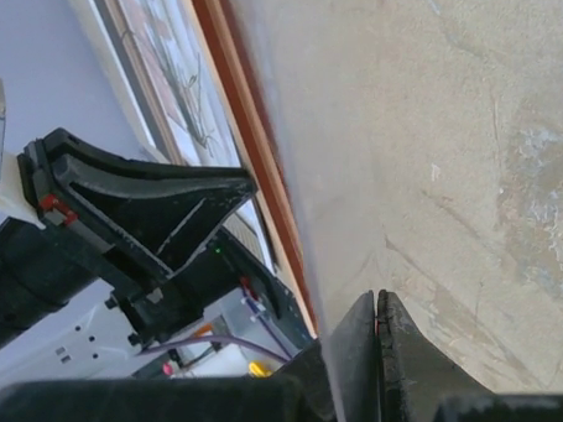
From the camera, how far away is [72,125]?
825 mm

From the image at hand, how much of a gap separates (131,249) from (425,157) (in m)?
0.19

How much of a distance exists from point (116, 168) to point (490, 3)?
252 millimetres

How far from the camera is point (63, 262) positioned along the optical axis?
32.5 centimetres

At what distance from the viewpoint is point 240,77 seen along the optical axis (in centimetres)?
33.3

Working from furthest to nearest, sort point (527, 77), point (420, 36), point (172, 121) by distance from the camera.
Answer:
point (172, 121) → point (420, 36) → point (527, 77)

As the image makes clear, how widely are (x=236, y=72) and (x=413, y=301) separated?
17.2cm

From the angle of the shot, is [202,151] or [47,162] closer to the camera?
[47,162]

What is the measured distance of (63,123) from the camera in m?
0.82

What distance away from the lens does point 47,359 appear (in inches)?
23.24

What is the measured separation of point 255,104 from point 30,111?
56.0cm

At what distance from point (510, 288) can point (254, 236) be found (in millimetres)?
341

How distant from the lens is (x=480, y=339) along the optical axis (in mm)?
257

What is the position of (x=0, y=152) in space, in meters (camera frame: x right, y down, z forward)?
(-0.130, -0.028, 0.280)

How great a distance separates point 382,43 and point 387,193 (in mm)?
83

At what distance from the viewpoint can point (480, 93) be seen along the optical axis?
0.17 meters

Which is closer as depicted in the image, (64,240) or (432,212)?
(432,212)

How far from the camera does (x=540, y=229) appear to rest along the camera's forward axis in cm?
17.9

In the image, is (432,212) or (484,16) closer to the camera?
(484,16)

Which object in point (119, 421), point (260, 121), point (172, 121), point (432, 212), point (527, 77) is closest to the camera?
point (119, 421)

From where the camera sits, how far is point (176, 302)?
2.123 ft

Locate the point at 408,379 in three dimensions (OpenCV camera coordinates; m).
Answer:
(0.019, 0.026, 0.080)

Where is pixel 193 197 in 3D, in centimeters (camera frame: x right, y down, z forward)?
(-5.2, -0.9, 35.0)
